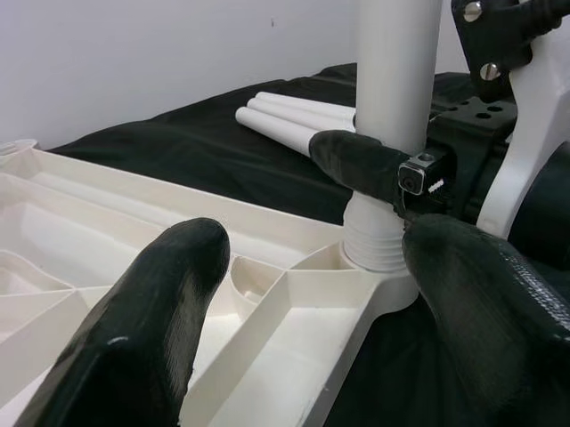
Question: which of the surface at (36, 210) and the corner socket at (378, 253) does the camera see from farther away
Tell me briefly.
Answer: the surface at (36, 210)

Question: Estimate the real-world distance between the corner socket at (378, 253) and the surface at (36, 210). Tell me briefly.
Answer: Straight line: 37cm.

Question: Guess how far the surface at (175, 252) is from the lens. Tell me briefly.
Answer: Estimated at 7cm.

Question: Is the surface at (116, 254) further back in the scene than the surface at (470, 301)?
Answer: Yes.

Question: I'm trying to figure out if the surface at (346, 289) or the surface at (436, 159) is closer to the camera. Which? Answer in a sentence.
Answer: The surface at (436, 159) is nearer.

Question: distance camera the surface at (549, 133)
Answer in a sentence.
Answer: The camera is 12cm from the surface at (549, 133).

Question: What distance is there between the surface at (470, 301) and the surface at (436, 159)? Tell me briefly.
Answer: Around 9cm, point to point.

